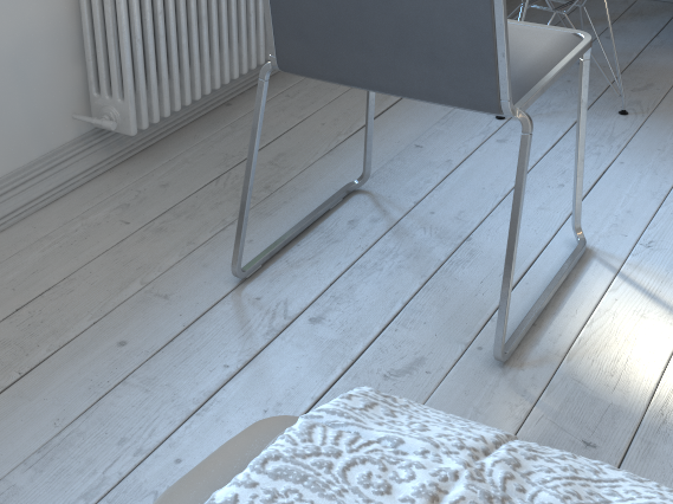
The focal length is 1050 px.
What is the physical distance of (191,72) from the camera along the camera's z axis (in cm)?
261

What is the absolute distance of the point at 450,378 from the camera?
1828 mm

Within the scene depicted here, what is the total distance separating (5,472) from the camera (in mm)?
1601

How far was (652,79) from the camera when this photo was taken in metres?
3.08

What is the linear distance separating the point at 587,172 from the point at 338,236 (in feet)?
2.22

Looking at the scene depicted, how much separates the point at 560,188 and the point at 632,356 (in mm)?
660

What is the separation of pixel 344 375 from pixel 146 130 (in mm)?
1097

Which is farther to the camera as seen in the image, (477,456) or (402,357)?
(402,357)

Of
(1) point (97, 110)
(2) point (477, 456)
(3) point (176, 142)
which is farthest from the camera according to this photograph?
(3) point (176, 142)

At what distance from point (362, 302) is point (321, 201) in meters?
0.43

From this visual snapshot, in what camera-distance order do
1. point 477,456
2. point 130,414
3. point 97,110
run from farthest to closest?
point 97,110 → point 130,414 → point 477,456

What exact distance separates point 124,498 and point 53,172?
41.8 inches

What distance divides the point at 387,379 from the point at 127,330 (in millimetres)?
494

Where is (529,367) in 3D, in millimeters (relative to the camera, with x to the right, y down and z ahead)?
(334, 200, 1859)

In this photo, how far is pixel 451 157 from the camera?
8.54 ft

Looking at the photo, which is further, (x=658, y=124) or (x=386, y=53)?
(x=658, y=124)

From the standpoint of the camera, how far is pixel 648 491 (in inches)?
30.4

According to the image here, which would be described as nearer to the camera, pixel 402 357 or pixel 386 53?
pixel 386 53

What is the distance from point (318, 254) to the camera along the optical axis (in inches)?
86.0

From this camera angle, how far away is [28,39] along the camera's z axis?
2.26 m

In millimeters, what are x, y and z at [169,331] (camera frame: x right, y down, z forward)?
(-309, 147, 1933)

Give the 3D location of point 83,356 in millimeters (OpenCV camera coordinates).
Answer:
(-453, 187, 1863)

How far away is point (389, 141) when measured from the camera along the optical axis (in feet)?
8.84
